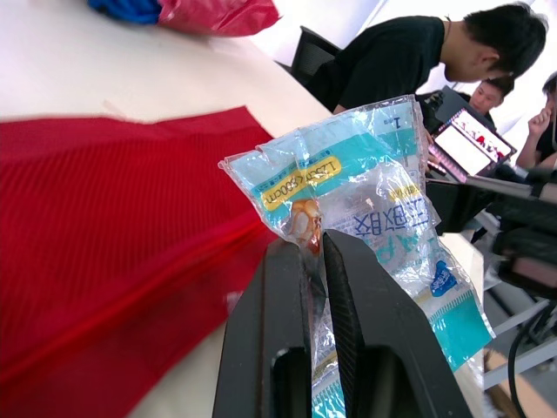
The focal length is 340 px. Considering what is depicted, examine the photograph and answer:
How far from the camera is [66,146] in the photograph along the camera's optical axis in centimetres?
21.4

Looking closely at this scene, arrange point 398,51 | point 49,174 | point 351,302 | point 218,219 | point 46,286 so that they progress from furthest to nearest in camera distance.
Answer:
point 398,51 → point 218,219 → point 49,174 → point 46,286 → point 351,302

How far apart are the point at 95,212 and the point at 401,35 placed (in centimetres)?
96.9

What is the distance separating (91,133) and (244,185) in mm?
191

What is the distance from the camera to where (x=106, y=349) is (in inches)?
5.87

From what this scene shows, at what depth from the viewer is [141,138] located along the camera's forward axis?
0.266 metres

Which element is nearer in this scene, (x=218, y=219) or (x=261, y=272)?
(x=261, y=272)

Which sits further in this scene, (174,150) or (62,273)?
(174,150)

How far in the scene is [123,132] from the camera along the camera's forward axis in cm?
25.9

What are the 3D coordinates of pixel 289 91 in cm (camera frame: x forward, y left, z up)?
(64.2, -1.4, 22.8)

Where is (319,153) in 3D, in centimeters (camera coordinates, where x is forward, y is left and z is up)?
(10.9, -1.2, 1.9)

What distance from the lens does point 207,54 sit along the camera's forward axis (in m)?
0.518

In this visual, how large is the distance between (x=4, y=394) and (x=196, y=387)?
76 millimetres

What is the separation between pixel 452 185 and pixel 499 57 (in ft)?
3.290

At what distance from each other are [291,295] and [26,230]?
15.9cm

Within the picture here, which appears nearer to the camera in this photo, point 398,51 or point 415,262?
point 415,262

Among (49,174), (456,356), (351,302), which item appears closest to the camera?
(351,302)

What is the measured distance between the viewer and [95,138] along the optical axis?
236 millimetres

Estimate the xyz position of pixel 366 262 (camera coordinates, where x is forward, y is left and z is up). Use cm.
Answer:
(7.7, -1.9, -1.1)

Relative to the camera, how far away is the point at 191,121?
1.105 feet

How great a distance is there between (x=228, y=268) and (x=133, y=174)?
91 mm

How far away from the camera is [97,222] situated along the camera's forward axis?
0.189 m

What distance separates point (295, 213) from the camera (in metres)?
0.103
